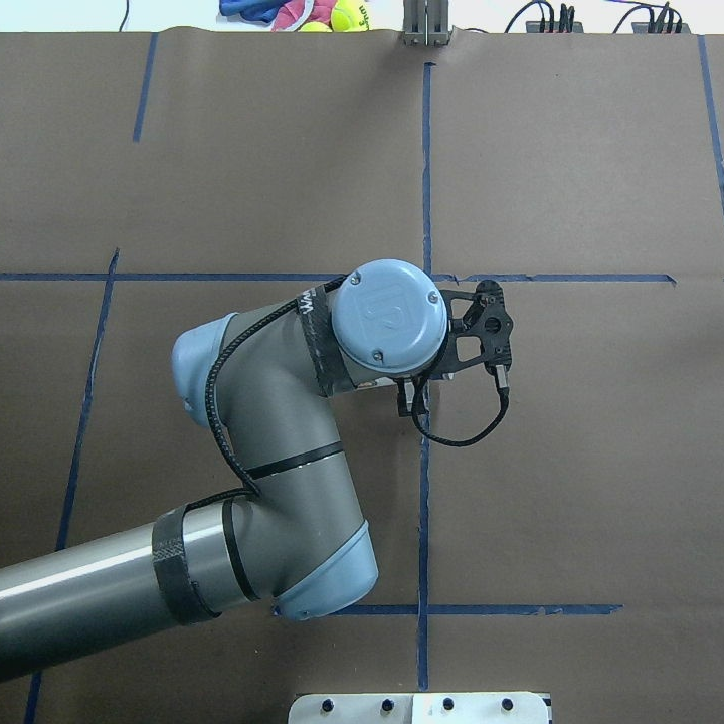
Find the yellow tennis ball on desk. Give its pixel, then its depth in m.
(345, 15), 1.116 m
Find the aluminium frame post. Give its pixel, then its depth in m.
(426, 22), 0.992 m
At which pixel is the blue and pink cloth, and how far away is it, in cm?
(284, 13), 116.9 cm
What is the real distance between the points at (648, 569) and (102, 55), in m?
1.018
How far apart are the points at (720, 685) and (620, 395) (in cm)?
32.6
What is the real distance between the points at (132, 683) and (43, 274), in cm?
50.9
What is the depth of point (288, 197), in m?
0.938
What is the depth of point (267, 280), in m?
0.894
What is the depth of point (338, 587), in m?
0.480
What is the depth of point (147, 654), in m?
0.736
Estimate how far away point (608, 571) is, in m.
0.769
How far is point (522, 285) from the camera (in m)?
0.893
